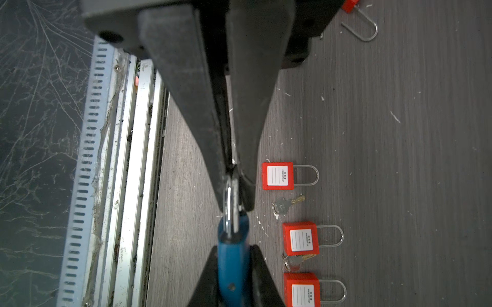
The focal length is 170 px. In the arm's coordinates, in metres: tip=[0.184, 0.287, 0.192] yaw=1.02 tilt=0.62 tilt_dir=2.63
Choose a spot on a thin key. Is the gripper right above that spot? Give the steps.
Thin key: pixel (280, 206)
Where the gripper would land: (234, 253)
Error right in the picture: about 0.067 m
Error up in the picture: about 0.001 m
Picture right, in the arm's axes = (cos(yaw), sin(yaw)) = (cos(1.02), sin(1.02)) = (0.523, 0.852)
Picture up, in the arm's axes = (-sin(yaw), cos(yaw)) = (-0.852, 0.523)
Move = error right * picture right + error up * picture up = 0.067 * (0.523, 0.852) + 0.001 * (-0.852, 0.523) = (0.034, 0.058) m
Target = tip + move = (0.184, 0.287) + (0.034, 0.058) = (0.218, 0.345) m
Distance to move = sqrt(0.034^2 + 0.058^2) = 0.067 m
Lined up (within 0.02 m)? 0.067 >= 0.02, so no
